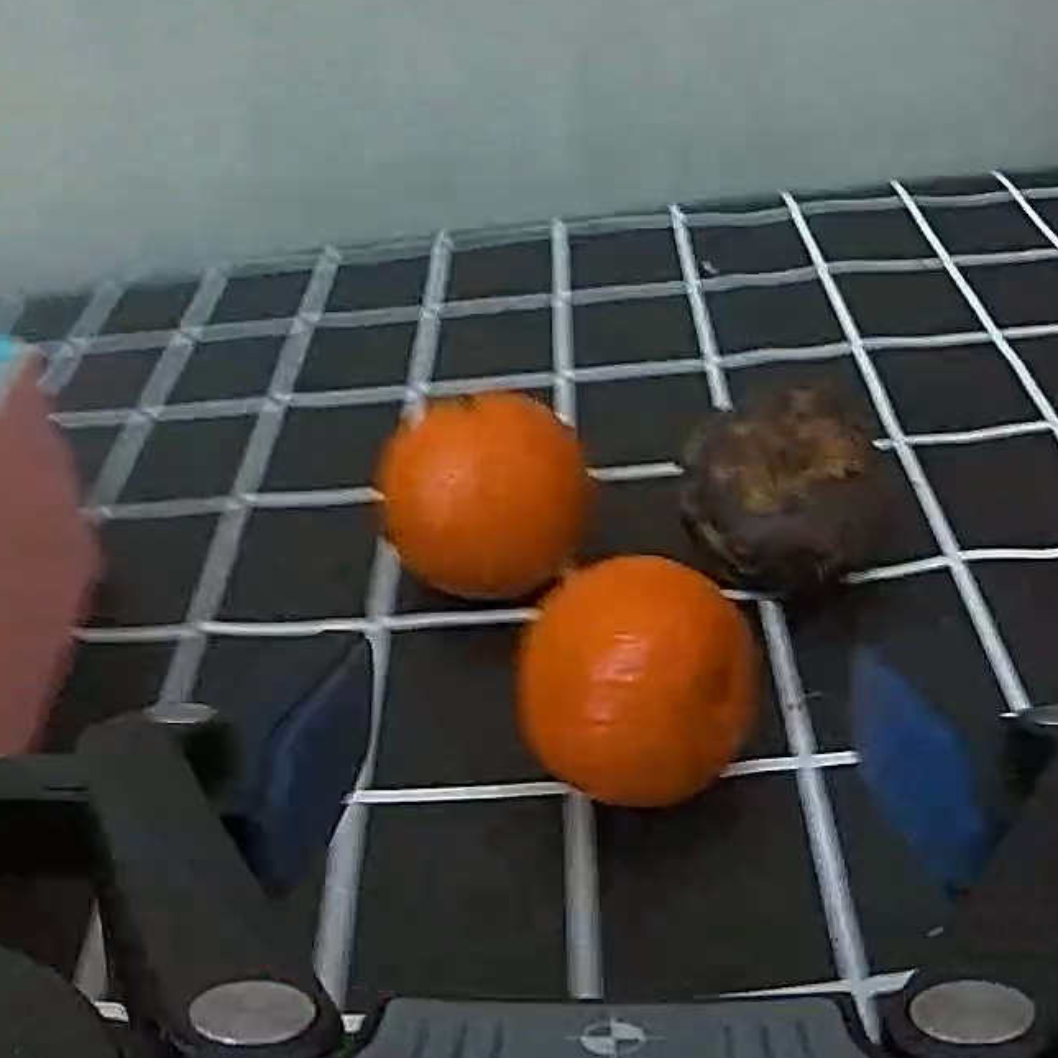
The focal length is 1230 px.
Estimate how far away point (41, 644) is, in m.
0.224
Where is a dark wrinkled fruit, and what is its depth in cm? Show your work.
Location: (782, 493)
Edges: (691, 531), (877, 458)
Apparent span = √((877 - 691)² + (531 - 458)²) = 200 px
Physical span ≈ 4.0 cm
Distance from the camera = focal length × physical span / apparent span = 1230 × 4.0 / 200 = 24.6 cm
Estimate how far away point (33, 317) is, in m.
0.393
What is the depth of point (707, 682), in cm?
18.5
